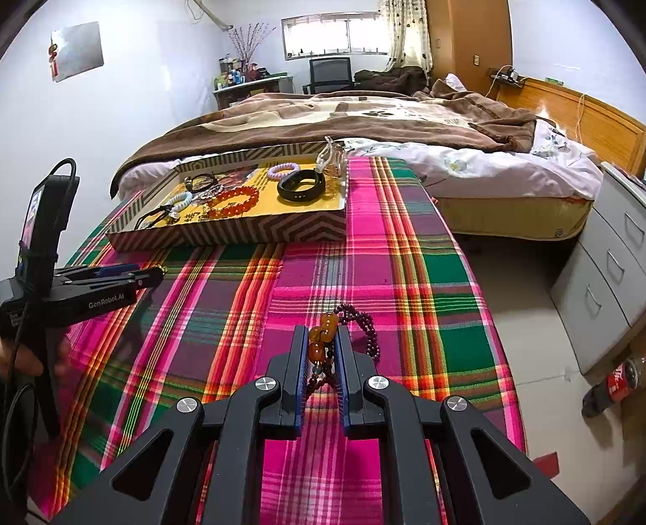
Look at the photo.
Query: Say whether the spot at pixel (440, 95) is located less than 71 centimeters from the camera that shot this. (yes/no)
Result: no
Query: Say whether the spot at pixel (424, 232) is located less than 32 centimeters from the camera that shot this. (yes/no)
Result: yes
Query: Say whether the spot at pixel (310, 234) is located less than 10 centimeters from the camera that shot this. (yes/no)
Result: no
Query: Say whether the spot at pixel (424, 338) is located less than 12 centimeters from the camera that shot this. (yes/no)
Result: no
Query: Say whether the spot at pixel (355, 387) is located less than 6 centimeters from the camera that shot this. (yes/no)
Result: no
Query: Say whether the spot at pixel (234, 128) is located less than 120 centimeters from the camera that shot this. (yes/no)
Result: yes
